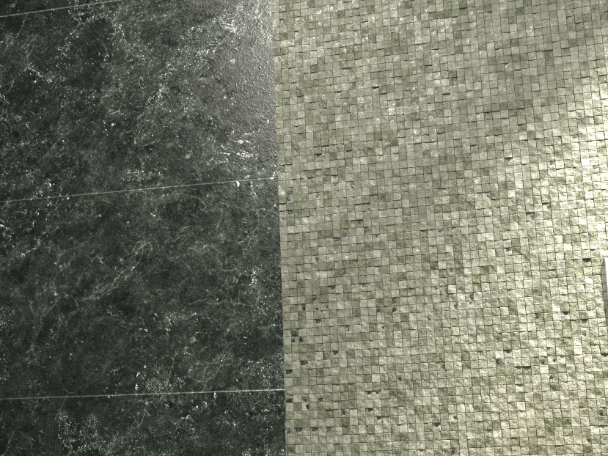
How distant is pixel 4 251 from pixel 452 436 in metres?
1.34

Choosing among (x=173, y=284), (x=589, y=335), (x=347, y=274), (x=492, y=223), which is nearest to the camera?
(x=589, y=335)

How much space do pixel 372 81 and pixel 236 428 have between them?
960 mm

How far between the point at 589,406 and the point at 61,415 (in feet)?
4.49

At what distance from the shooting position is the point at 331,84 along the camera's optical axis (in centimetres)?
171

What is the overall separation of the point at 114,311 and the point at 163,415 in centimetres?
31

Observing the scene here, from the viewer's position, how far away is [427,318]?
5.09 ft

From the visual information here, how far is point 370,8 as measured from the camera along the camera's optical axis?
1.71 meters

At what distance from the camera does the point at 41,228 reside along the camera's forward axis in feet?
6.36

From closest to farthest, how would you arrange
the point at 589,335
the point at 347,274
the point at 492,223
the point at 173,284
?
the point at 589,335
the point at 492,223
the point at 347,274
the point at 173,284

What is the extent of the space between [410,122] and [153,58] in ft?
2.51

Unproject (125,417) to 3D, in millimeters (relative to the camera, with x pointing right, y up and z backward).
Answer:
(-462, -498, -1777)

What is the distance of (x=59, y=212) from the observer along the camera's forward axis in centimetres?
193

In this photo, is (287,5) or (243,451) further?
(287,5)

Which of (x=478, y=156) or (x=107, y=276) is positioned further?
(x=107, y=276)

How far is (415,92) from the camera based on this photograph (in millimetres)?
1637

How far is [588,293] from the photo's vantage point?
143 cm

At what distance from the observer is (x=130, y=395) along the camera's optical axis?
1782 millimetres

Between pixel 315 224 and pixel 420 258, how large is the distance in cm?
29

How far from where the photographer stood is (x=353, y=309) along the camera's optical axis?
63.5 inches

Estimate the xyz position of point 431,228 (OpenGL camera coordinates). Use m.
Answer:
(0.32, 0.00, -1.58)

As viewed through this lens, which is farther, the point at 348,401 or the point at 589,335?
the point at 348,401

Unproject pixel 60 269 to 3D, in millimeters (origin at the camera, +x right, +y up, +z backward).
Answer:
(-660, -115, -1901)
